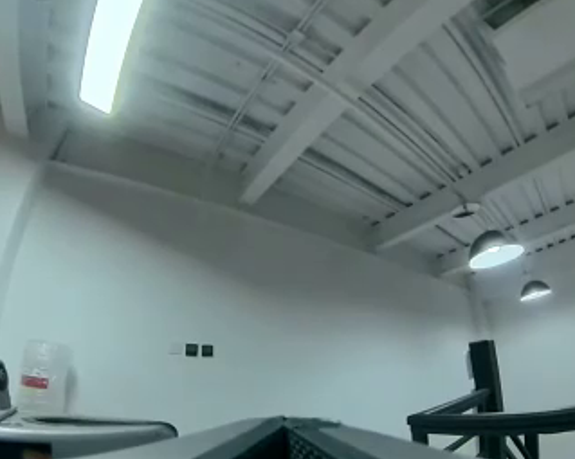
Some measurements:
I need to know if the spot at pixel (496, 294) is closer than 10 m to the camera. True or false?
Answer:
true
I need to know if the spot at pixel (51, 227) is closer than 0.82 m to the camera. True or false?
Answer:
false
I need to know if the spot at pixel (202, 92) is closer than 3.8 m to the camera. True or false?
Answer:
true
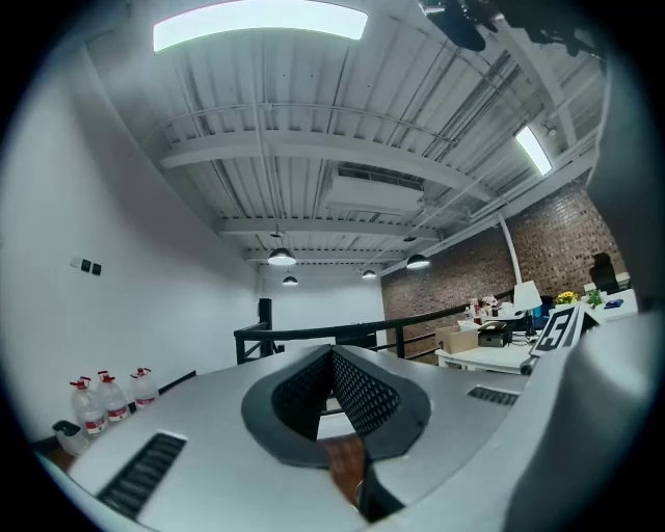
I need to know if the spot at pixel (313, 315) is closer than 4 m to the camera. True or false?
Answer:
false
I need to know if the spot at pixel (195, 282) is closer than 4 m to the camera. True or false?
Answer:
true
I need to know if the spot at pixel (231, 291) is closer than 5 m to the camera. True or false?
Answer:
true
